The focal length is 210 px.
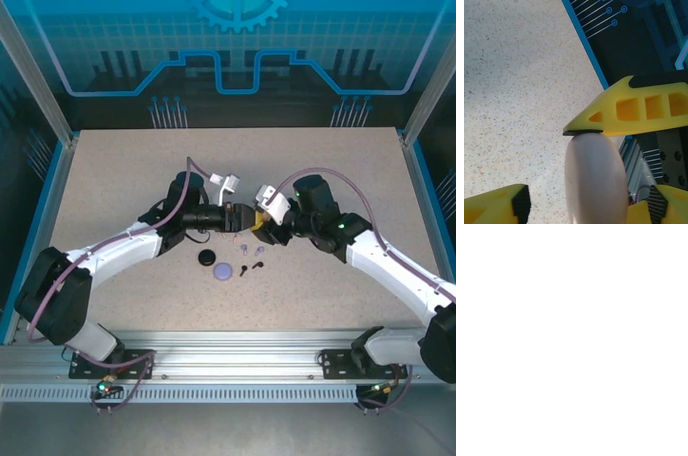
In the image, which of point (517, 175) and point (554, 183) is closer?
point (517, 175)

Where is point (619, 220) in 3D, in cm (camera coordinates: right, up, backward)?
(1.7, -4.3, -8.2)

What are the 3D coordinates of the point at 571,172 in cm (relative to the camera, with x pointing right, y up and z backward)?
(-0.2, -2.7, -9.1)

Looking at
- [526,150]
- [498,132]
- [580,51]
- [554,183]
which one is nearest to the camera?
[498,132]

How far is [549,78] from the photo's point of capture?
42.9cm

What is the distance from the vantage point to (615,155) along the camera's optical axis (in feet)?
0.30

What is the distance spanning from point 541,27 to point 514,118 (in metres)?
0.24

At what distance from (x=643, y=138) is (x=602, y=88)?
0.766 ft

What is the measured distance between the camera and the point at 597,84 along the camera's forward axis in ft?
1.97

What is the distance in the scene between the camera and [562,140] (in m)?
0.40

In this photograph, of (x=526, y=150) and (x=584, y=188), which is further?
(x=526, y=150)

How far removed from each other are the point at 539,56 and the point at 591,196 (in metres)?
0.38

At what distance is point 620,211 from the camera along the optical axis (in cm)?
8.2

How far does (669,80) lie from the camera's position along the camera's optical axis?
0.10m

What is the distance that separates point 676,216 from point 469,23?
0.35 meters

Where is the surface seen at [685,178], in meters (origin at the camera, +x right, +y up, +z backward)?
(0.071, -0.043, -0.129)

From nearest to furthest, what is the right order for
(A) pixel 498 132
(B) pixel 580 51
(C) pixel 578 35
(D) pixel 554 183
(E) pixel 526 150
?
(A) pixel 498 132, (E) pixel 526 150, (D) pixel 554 183, (B) pixel 580 51, (C) pixel 578 35

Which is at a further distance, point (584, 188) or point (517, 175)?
point (517, 175)

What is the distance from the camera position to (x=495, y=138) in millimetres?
292

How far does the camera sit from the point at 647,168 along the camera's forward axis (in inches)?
28.31

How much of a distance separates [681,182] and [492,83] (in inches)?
11.04

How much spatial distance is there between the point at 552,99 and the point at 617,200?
34.6 centimetres

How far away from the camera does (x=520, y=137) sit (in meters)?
0.33
